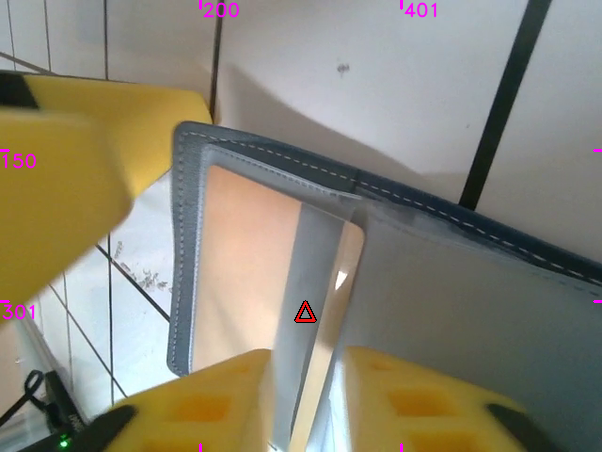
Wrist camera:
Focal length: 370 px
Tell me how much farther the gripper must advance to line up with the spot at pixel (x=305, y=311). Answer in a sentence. The forward offset of the spot at pixel (x=305, y=311) from the gripper's fingertips along the gripper's pointing direction is 2 centimetres.
